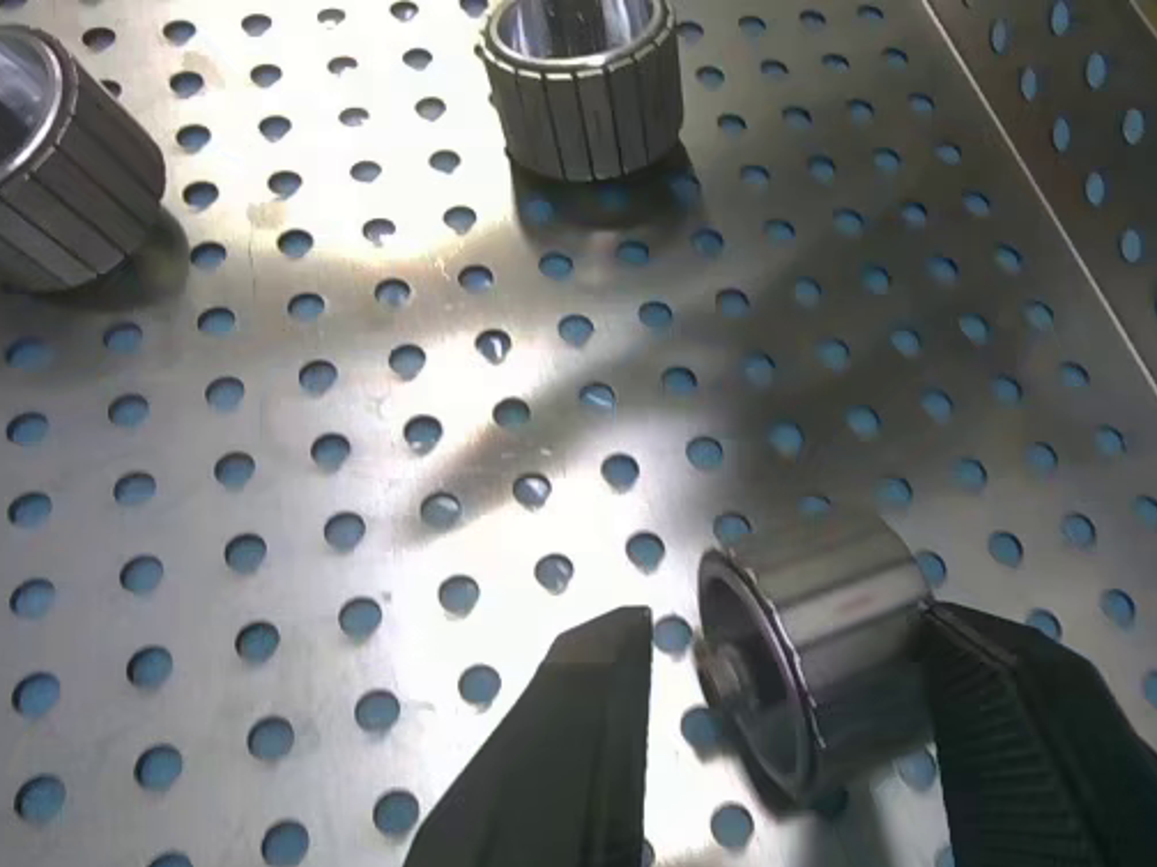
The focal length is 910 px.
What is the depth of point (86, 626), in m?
0.125
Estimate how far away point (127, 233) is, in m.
0.147
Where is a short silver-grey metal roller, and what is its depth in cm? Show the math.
Location: (585, 70)
Edges: (493, 90), (679, 90)
Size in pixels = 679 - 493 = 186 px
Actual size ≈ 3.2 cm
Distance = focal length * actual size / size in pixels = 910 * 3.2 / 186 = 15.7 cm
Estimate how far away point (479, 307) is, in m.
0.153
